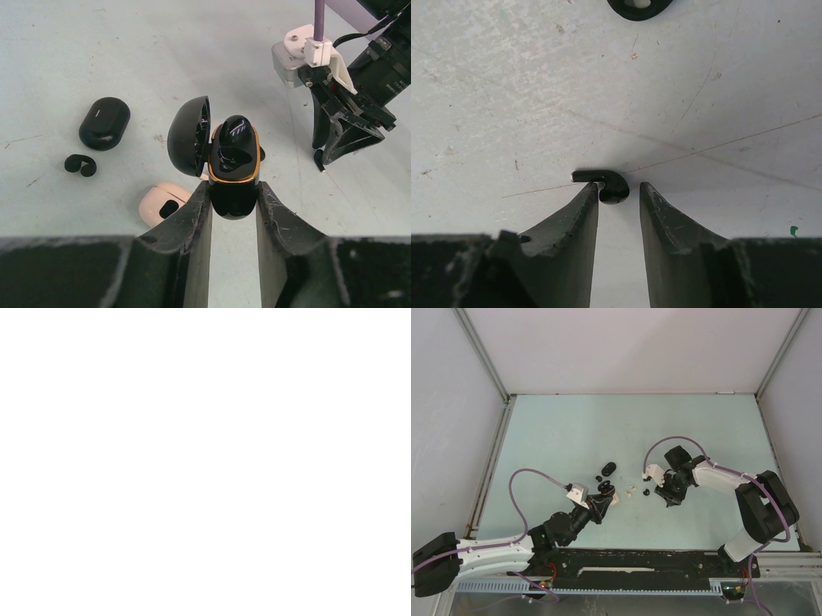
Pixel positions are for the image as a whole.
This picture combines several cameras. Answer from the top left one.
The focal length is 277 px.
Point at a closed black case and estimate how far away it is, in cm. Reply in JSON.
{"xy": [103, 121], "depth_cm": 27.4}
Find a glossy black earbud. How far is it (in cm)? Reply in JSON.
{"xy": [234, 130], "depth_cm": 13.2}
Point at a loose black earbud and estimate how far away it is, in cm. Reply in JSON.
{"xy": [80, 165], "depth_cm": 25.8}
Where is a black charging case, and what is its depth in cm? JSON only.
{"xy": [234, 170], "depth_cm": 11.7}
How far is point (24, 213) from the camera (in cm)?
22.5
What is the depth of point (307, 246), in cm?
7.0
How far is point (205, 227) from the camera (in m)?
0.096
